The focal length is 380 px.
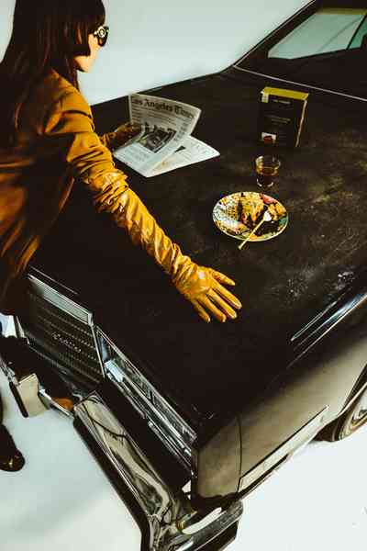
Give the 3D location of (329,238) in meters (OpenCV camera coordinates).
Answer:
(0.44, -0.11, 1.15)

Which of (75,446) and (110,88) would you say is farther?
(110,88)

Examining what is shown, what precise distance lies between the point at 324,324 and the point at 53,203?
826 millimetres

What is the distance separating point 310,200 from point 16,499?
1.47 metres

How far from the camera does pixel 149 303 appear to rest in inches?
39.5

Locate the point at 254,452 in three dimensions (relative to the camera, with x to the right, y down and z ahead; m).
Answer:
(0.17, 0.43, 0.95)

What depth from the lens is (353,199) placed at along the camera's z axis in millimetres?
1291

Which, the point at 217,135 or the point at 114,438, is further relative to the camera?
the point at 217,135

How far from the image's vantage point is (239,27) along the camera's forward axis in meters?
2.60

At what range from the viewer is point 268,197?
1.27m

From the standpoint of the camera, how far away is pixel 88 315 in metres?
1.00

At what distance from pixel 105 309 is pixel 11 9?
161 centimetres

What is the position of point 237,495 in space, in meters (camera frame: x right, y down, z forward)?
(0.14, 0.59, 1.03)

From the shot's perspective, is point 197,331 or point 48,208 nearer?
point 197,331

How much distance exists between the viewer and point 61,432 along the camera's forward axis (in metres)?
1.55

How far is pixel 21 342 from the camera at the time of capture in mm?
1402

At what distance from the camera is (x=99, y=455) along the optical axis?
1.05 metres

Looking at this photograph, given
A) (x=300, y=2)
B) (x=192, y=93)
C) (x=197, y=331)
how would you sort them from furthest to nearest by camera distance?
(x=300, y=2) → (x=192, y=93) → (x=197, y=331)

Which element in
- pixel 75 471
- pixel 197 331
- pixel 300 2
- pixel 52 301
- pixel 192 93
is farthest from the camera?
pixel 300 2

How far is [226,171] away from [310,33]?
2542mm

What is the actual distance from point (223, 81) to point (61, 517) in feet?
7.20

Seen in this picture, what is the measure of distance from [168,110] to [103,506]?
149cm

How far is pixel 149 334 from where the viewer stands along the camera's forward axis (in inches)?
36.4
